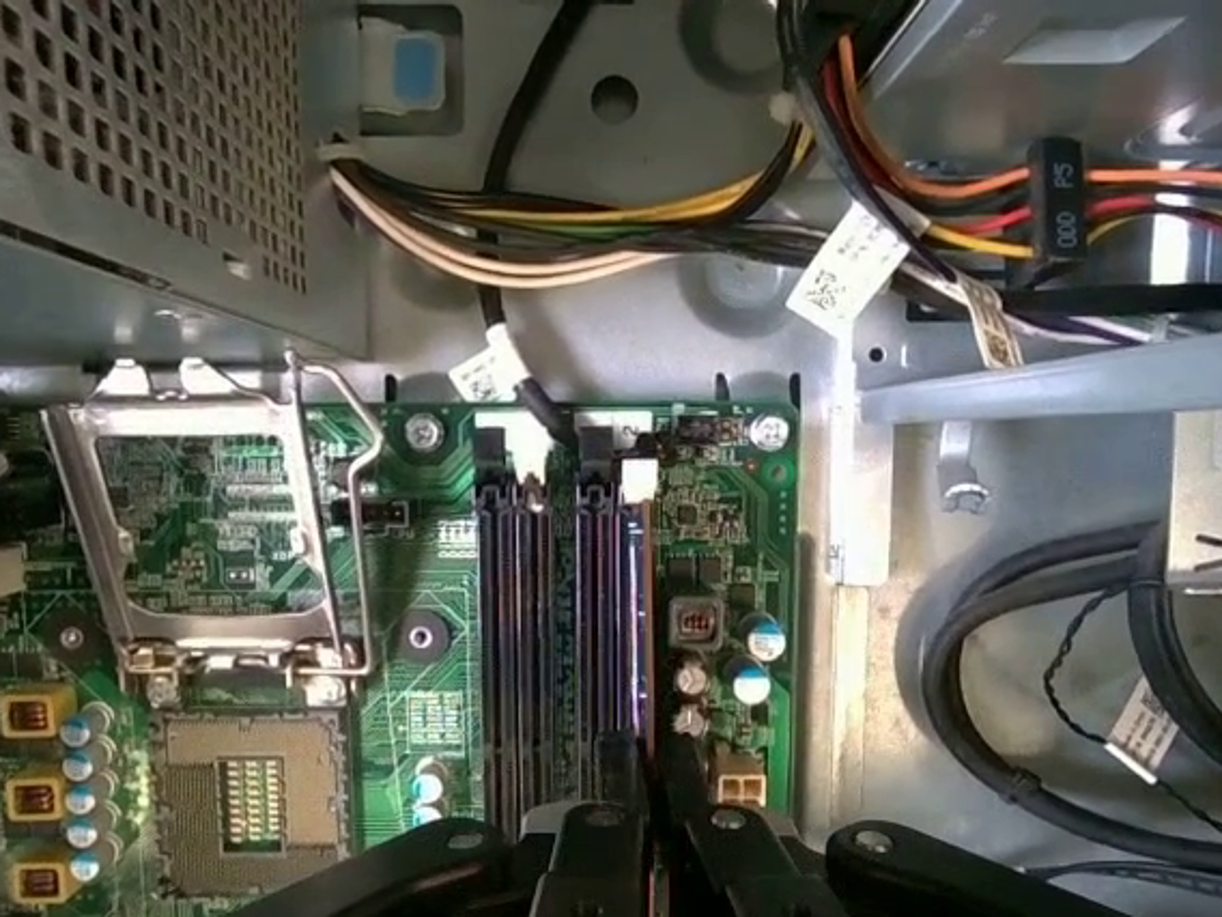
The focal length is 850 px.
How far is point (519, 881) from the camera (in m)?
0.108
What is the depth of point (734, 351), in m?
0.186
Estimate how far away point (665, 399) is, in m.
0.186
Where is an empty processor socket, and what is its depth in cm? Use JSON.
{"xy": [246, 799], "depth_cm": 18.4}
